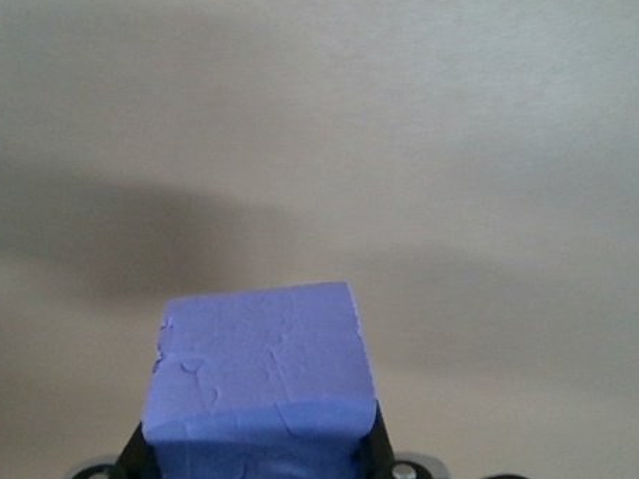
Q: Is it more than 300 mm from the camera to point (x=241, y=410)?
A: No
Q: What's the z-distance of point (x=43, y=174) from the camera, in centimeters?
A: ~26.8 cm
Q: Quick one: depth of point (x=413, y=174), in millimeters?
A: ~285 mm
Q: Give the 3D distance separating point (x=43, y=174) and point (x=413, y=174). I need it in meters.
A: ~0.188 m
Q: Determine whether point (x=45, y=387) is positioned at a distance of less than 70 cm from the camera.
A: Yes
